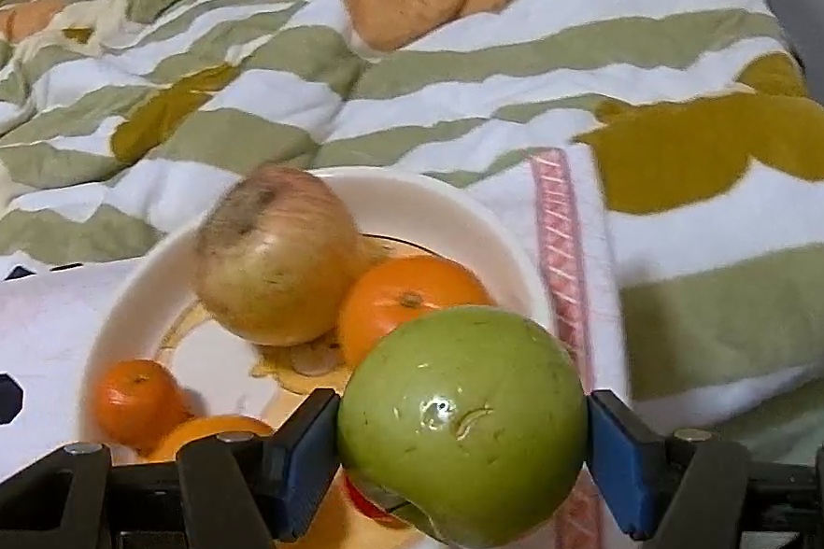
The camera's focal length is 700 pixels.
narrower than 4 in, the round green apple near [466, 412]?
Yes
What's the camera's distance to the round green apple near [466, 412]? Roughly is fine.
5 in
Can you tell how far the cream plate is from the camera? Roughly is fine.
12 in
